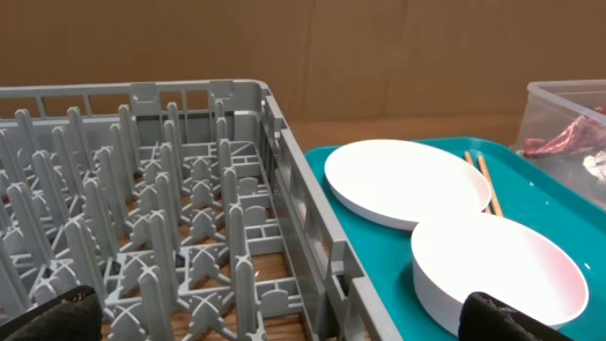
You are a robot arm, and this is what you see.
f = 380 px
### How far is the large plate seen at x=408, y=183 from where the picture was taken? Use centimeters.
The camera is 46.3 cm from the large plate seen at x=408, y=183.

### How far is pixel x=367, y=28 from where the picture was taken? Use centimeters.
The camera is 57.6 cm from pixel x=367, y=28.

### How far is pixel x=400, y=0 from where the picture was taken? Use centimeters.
The camera is 56.7 cm from pixel x=400, y=0.

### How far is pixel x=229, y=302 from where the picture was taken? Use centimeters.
The camera is 27.7 cm from pixel x=229, y=302.

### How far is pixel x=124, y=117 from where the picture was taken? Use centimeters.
The camera is 41.5 cm from pixel x=124, y=117.

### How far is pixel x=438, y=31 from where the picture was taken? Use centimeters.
The camera is 60.7 cm from pixel x=438, y=31.

